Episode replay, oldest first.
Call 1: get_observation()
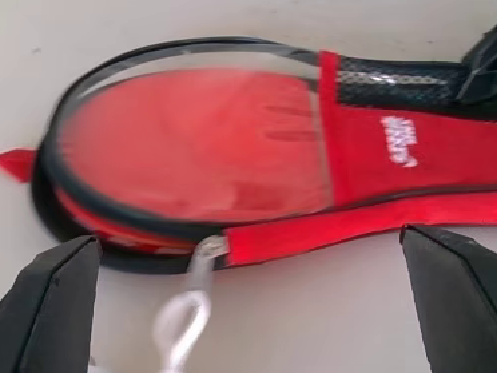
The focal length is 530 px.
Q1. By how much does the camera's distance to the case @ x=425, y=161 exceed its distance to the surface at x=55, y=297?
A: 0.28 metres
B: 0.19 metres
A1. B

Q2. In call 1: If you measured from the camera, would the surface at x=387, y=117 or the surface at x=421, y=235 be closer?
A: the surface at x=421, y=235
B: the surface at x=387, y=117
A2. A

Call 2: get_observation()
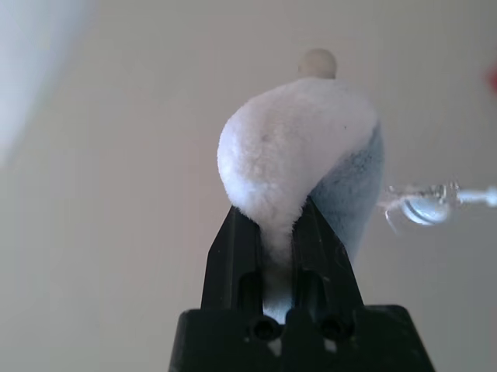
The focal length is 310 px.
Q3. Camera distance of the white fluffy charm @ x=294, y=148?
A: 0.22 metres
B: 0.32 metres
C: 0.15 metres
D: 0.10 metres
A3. D

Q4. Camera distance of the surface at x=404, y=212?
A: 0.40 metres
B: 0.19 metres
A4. B

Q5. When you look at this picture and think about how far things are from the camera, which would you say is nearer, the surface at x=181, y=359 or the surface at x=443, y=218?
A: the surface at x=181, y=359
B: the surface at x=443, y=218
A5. A

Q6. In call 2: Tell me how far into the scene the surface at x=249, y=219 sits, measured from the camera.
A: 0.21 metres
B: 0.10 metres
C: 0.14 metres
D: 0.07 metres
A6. B

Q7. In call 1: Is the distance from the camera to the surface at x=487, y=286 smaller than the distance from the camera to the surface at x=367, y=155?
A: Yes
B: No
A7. A

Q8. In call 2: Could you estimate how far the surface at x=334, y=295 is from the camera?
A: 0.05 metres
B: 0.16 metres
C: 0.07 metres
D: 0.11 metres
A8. C

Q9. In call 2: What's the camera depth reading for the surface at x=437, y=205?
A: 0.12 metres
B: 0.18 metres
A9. B

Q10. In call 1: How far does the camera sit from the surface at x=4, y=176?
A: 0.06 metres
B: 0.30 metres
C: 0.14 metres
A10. B

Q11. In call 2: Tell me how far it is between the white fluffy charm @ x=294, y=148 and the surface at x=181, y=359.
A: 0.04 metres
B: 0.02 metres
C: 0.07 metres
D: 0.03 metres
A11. C

